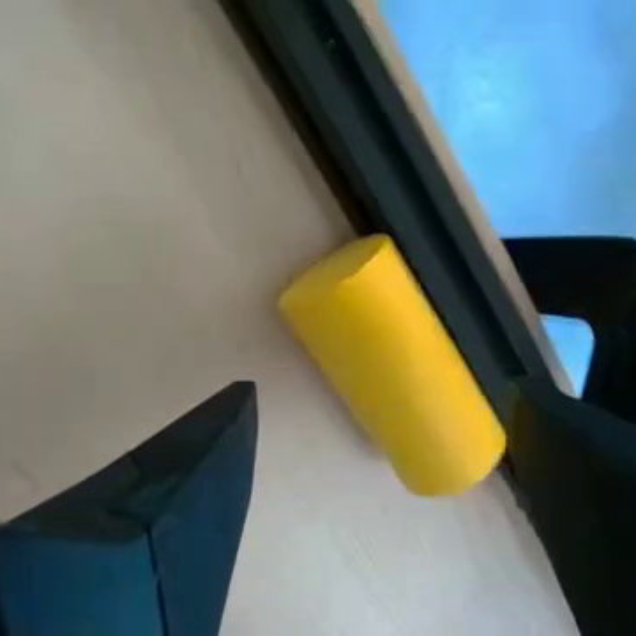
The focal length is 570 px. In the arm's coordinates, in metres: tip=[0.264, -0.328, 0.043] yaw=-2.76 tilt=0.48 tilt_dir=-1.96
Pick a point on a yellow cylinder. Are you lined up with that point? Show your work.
Yellow cylinder: at (363, 318)
Where the gripper would land: (294, 379)
Error right in the picture ≈ 0.009 m
Error up in the picture ≈ 0.017 m
Picture right, in the arm's axes = (cos(yaw), sin(yaw)) = (cos(-2.76), sin(-2.76)) = (-0.928, -0.372)
Picture up, in the arm's axes = (-sin(yaw), cos(yaw)) = (0.372, -0.928)
Move = error right * picture right + error up * picture up = 0.009 * (-0.928, -0.372) + 0.017 * (0.372, -0.928) = (-0.002, -0.019) m
Target = tip + move = (0.264, -0.328) + (-0.002, -0.019) = (0.262, -0.347) m
Length of the move = sqrt((-0.002)^2 + (-0.019)^2) = 0.019 m
Lined up (within 0.02 m)? 0.019 < 0.02, so yes
